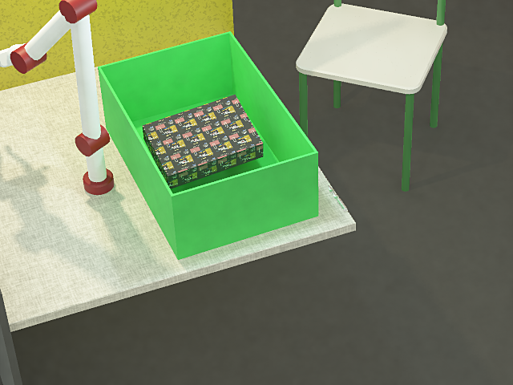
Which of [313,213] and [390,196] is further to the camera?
[390,196]

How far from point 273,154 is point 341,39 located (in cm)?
104.3

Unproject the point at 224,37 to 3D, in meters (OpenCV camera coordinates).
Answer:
(-0.091, -0.444, 3.878)

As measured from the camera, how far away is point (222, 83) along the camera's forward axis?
3.980 meters

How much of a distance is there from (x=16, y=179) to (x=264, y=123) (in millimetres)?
709

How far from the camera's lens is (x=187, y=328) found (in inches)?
171.07

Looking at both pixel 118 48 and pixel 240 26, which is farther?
pixel 240 26

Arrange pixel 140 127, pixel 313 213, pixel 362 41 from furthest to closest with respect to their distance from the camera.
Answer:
1. pixel 362 41
2. pixel 140 127
3. pixel 313 213

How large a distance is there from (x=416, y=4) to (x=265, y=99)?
213.3 centimetres

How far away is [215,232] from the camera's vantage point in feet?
11.451

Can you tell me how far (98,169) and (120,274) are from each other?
34.4cm

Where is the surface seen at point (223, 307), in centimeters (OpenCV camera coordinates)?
(-10.8, 37.5, 440.9)

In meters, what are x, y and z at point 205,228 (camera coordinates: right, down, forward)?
(-0.130, 0.093, 3.469)

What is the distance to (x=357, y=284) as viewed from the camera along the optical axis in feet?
14.658

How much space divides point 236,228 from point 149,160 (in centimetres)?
28.6

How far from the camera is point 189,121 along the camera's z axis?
370.6 centimetres

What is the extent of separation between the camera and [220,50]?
3.901 metres

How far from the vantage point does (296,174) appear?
3.478 m

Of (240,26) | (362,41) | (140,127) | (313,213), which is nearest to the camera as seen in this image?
(313,213)

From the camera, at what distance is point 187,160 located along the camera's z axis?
142.70 inches

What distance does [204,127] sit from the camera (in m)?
3.693

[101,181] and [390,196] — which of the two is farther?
[390,196]

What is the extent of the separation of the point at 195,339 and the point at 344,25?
4.154ft
